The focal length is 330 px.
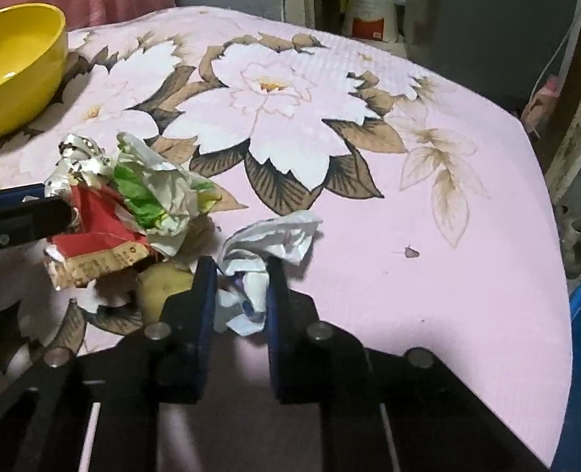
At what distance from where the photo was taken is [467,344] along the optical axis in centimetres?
11.1

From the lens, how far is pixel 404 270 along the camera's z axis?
12.6cm

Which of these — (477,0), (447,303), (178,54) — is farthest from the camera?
(477,0)

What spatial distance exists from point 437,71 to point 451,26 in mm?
167

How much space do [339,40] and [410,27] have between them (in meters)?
1.16

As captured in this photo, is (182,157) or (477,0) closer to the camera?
(182,157)

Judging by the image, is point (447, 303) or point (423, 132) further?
point (423, 132)

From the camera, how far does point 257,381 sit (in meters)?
0.11

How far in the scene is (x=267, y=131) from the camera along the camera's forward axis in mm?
158

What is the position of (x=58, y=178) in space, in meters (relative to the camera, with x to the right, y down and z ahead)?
(-0.108, -0.024, 0.124)

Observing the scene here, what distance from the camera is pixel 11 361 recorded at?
9.7 centimetres

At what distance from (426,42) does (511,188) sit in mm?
988

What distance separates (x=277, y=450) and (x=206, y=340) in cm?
5.0

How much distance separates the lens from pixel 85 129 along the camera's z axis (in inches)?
6.80

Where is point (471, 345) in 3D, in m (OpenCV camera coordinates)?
(0.072, 0.045, 0.111)

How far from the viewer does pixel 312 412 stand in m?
0.10

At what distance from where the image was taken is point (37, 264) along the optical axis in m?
0.13

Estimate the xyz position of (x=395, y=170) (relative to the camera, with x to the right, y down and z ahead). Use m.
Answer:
(0.049, -0.029, 0.146)

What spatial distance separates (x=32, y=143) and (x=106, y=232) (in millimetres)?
128

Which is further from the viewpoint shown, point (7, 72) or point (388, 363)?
point (7, 72)

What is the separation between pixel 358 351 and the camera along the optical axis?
77 millimetres

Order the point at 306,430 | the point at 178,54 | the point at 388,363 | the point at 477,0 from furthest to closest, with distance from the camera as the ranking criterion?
the point at 477,0 → the point at 178,54 → the point at 306,430 → the point at 388,363

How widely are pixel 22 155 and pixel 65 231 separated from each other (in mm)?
109
